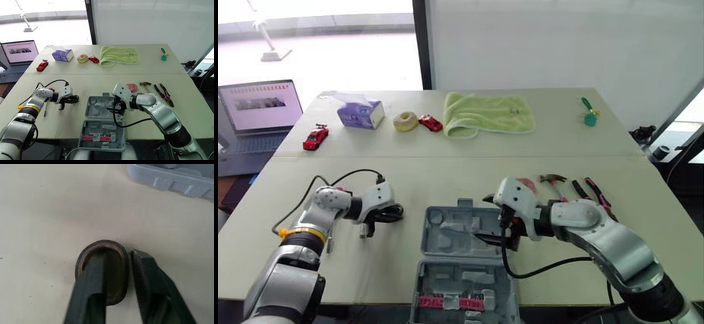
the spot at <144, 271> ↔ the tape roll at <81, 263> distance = 4.6 cm
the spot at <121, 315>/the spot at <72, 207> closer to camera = the spot at <121, 315>
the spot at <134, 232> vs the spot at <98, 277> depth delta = 3.8 cm
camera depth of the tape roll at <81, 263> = 9.5 cm
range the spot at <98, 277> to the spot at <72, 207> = 7.3 cm
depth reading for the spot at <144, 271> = 6.9 cm
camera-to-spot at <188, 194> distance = 10.6 cm
